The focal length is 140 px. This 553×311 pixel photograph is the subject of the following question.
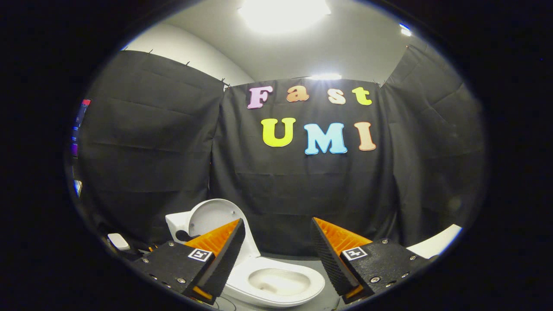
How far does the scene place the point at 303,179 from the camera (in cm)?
108.6

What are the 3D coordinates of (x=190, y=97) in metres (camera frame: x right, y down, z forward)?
(-0.920, -0.751, 1.096)

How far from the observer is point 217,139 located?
133.4cm

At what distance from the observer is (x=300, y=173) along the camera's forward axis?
110.2 cm

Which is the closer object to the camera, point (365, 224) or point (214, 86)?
point (365, 224)

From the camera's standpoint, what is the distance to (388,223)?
0.775m

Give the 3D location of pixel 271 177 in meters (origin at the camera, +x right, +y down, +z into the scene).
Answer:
(-0.071, 0.150, 1.134)

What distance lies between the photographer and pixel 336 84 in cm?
128.7

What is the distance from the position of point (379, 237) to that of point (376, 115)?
4.292 feet

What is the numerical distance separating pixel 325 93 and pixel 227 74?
1937 millimetres

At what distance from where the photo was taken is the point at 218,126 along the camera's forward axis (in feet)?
4.535

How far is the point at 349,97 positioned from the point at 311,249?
170.7cm

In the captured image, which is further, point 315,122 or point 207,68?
point 207,68

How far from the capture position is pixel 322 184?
105.3 centimetres

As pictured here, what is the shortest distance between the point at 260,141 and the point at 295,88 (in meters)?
0.807

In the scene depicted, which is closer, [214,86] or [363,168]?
[363,168]

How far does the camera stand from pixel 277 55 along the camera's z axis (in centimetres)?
203.8
